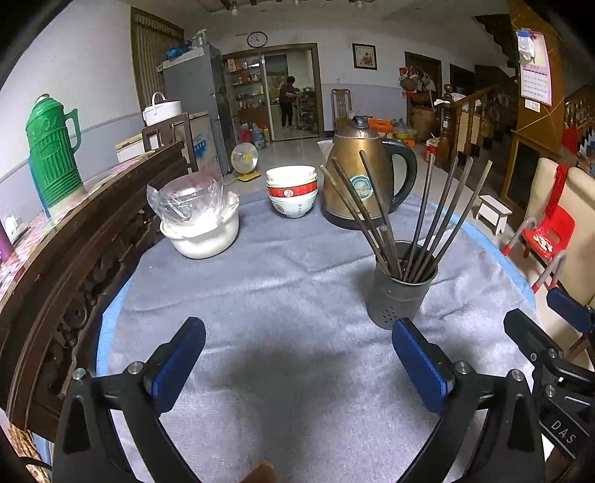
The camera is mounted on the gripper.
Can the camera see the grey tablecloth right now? yes
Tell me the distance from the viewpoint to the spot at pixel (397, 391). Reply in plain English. The spot at pixel (397, 391) is at a depth of 222mm.
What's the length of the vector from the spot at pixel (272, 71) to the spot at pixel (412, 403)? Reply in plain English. The straight-line distance between the spot at pixel (272, 71) and the spot at pixel (412, 403) is 5044mm.
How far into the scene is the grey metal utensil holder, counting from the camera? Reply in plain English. From the viewpoint of this photo, the grey metal utensil holder is 231mm away.
